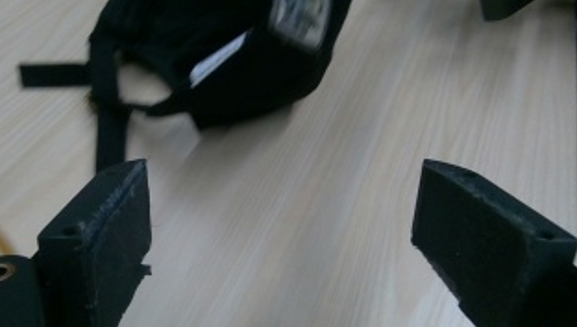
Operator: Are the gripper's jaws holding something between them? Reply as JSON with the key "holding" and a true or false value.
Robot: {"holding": false}
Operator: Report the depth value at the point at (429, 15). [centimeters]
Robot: 32.8 cm
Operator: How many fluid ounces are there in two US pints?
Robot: 32 fluid ounces
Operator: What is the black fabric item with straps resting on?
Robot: The black fabric item is resting on a pale wood-grain surface.
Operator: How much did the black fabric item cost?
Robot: Can't tell from the photo.
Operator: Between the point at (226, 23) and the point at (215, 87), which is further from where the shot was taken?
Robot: the point at (226, 23)
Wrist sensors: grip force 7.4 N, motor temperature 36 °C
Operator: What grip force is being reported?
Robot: 7.4 N
